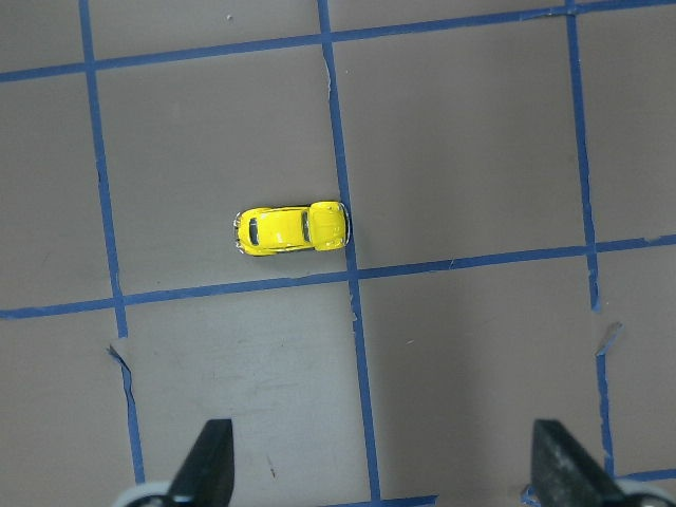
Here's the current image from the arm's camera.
Estimate the sideways and vertical offset of the yellow car at [266, 231] from the gripper's line of sight.
A. 3.3 inches to the left and 1.8 inches down
B. 3.3 inches to the left and 1.8 inches up
C. 3.3 inches to the right and 1.8 inches up
D. 3.3 inches to the right and 1.8 inches down
B.
Measured only along the gripper's pointing direction, how far away from the fingertips is the yellow car at [266, 231]?
A. 24.7 inches
B. 12.0 inches
C. 50.6 inches
B.
